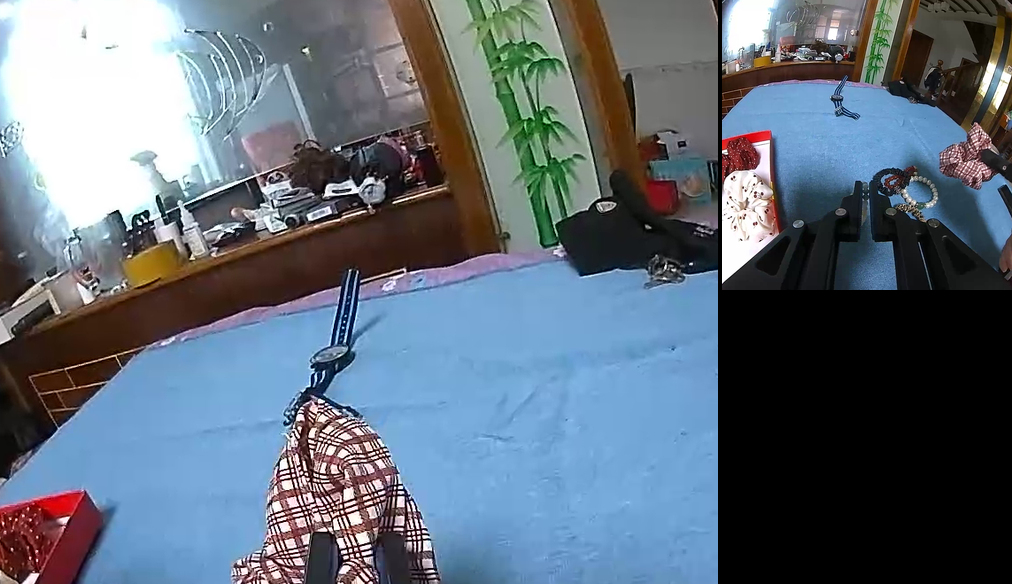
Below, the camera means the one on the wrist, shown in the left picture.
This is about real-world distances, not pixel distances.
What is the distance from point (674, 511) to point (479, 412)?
0.17 metres

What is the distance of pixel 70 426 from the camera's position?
2.018 ft

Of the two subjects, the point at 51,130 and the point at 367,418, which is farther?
the point at 51,130

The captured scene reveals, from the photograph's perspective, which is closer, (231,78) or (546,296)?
(546,296)

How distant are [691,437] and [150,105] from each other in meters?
1.12

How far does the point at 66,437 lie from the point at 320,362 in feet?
1.14

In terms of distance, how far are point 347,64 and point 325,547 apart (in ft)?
3.15

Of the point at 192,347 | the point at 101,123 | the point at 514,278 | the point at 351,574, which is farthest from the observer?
the point at 101,123

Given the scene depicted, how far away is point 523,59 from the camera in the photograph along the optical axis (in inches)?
34.04

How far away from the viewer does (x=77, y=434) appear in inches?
22.98

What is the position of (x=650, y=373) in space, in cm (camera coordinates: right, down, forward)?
(21.0, 4.9, 34.8)

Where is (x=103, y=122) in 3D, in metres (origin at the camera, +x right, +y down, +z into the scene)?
(-0.568, -0.411, 1.105)

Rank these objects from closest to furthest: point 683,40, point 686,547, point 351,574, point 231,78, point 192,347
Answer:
point 351,574 → point 686,547 → point 192,347 → point 231,78 → point 683,40

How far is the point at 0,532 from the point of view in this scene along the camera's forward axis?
0.32m

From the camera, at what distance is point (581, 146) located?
893 mm

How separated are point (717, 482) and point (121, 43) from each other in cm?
123.0

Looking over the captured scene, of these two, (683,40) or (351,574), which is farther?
(683,40)

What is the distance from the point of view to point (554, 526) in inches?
9.69

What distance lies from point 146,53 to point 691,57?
398.9 centimetres

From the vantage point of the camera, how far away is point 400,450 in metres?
0.36

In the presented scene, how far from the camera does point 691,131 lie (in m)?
3.44

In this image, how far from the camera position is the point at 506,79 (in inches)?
34.81

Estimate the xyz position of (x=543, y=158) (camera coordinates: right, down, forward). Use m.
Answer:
(0.326, -0.250, 0.918)
